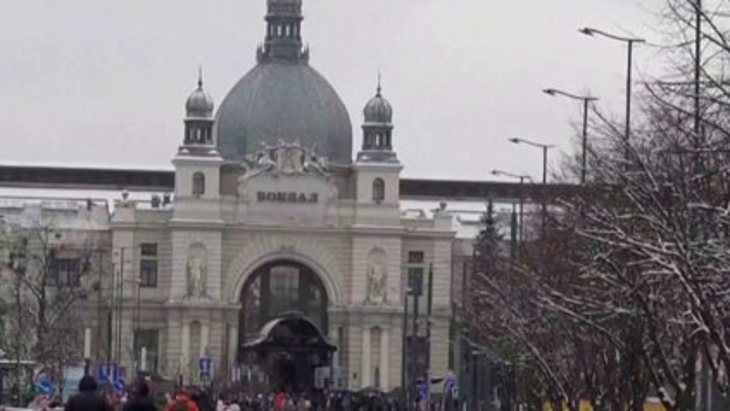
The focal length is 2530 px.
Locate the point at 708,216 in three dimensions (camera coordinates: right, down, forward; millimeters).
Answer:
(5100, 167, 37620)

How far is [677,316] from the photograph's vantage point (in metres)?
43.1

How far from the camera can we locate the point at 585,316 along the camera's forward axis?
161ft

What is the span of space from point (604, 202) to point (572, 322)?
33.1ft

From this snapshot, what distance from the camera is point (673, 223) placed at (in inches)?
1469

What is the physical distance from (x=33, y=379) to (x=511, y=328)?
14.1m

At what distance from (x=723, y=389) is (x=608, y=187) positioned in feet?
18.0

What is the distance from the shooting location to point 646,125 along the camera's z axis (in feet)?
168

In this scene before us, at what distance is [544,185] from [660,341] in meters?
15.7

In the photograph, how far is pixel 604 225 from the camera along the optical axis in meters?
42.0

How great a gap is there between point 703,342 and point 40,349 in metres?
35.4

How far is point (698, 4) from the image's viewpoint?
30985 millimetres

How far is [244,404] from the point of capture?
6127 centimetres

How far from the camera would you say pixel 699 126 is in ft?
113

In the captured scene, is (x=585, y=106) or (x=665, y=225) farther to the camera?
(x=585, y=106)

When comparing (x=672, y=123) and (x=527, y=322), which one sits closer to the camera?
(x=672, y=123)

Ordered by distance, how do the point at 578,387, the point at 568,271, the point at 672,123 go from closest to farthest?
the point at 672,123, the point at 568,271, the point at 578,387

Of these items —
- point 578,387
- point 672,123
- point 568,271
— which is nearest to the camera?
point 672,123

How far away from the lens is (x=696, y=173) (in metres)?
36.4

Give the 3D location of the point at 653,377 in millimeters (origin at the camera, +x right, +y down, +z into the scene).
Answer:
(5179, 3085, 45470)

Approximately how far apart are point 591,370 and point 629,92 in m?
11.2

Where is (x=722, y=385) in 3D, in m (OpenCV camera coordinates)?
(5.84, 2.95, 41.35)

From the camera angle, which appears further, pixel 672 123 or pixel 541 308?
pixel 541 308
